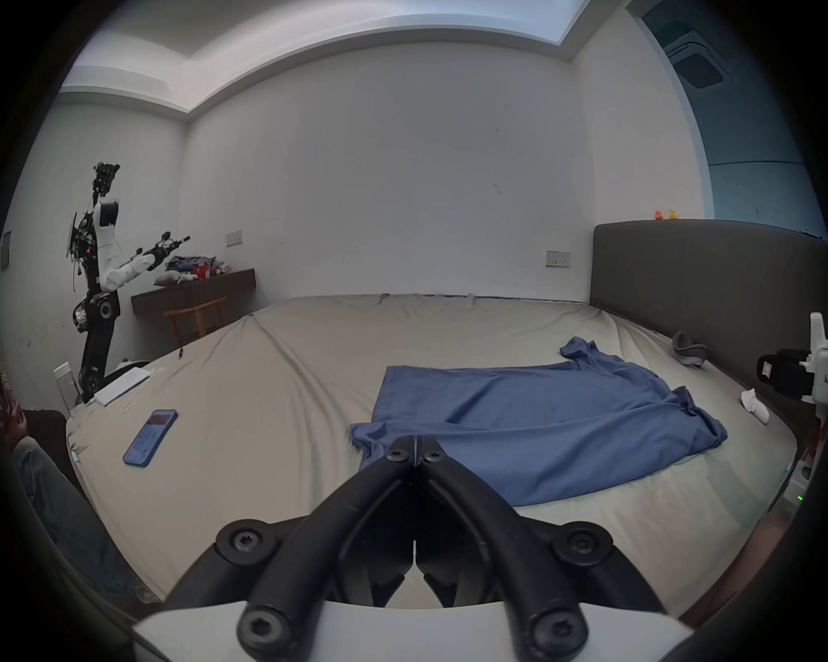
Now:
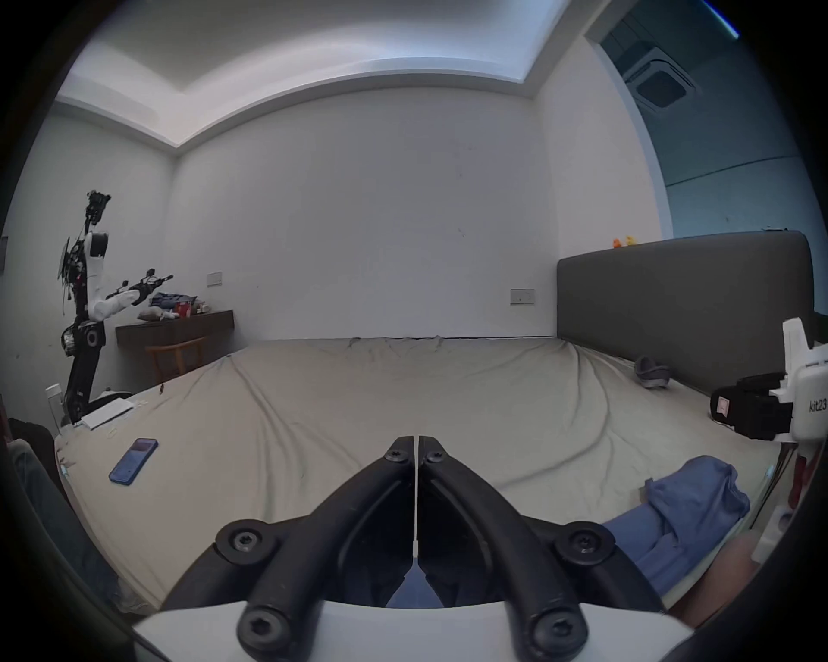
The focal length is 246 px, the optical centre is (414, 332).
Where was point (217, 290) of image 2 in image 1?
[237, 249]
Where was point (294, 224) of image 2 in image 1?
[319, 177]
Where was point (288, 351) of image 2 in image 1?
[314, 307]
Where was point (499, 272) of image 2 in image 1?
[535, 233]
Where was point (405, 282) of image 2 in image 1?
[437, 238]
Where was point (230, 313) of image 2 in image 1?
[252, 272]
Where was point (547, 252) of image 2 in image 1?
[585, 217]
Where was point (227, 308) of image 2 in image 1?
[248, 267]
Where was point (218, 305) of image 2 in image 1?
[238, 264]
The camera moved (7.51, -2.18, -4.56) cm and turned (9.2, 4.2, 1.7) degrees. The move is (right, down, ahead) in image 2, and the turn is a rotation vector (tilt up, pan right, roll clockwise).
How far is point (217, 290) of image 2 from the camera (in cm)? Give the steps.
In image 1: (237, 249)
Lens distortion: too large to triangulate
Depth by eye: about 145.3 cm
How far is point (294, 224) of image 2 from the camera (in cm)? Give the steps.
In image 1: (319, 177)
Lens distortion: too large to triangulate
Depth by eye: about 138.8 cm
